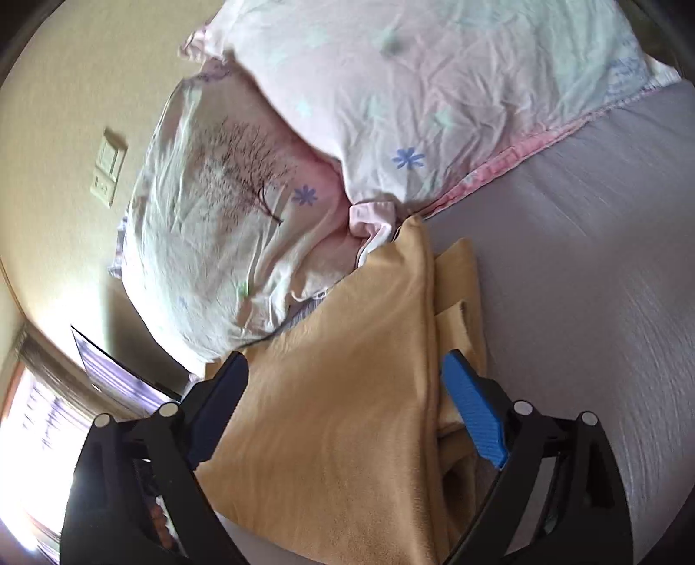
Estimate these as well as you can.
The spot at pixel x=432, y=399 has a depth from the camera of 4.7 inches.
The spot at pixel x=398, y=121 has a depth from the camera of 6.9 inches.
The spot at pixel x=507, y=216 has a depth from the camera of 7.0 inches.
